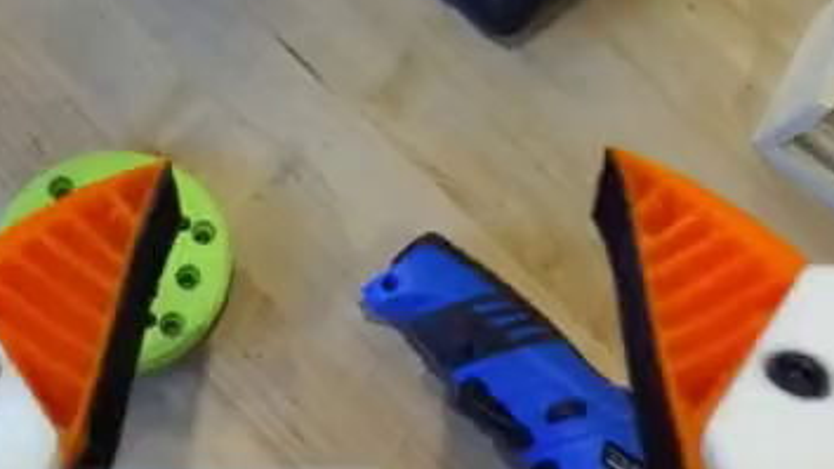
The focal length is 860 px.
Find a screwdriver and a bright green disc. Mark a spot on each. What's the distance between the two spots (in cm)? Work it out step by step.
Screwdriver: pixel (514, 399), depth ≈ 33.4 cm
Bright green disc: pixel (210, 269), depth ≈ 33.9 cm
Gap across the image ≈ 12.9 cm
Depth gap = 33.9 - 33.4 = 0.5 cm
Straight-line distance = sqrt(gap across the image^2 + depth gap^2) = sqrt(12.9^2 + 0.5^2) = 12.9 cm
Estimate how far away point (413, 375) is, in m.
0.36
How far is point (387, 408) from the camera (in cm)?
35.5
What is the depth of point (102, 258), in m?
0.18
